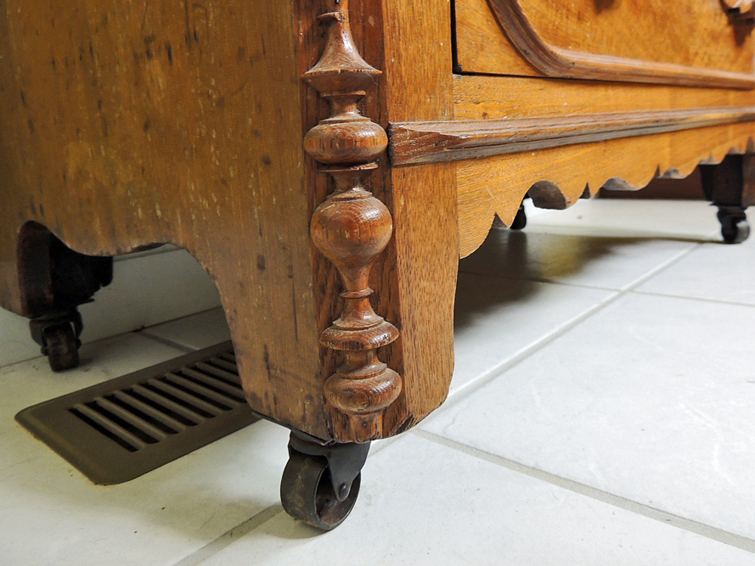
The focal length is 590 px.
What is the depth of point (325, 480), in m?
0.24
